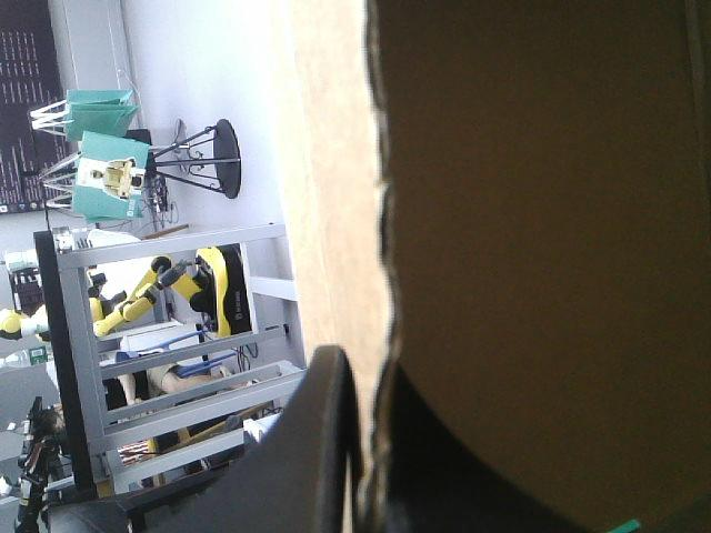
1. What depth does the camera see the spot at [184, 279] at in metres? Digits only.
3.39
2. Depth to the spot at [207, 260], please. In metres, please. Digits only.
3.31
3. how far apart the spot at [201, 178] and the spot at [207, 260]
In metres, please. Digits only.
0.75
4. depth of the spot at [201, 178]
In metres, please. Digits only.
3.79
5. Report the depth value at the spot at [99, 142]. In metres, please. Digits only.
3.31
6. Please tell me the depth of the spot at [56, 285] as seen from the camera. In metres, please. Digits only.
1.61
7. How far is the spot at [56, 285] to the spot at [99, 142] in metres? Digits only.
1.95
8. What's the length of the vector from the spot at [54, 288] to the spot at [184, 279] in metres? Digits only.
1.79
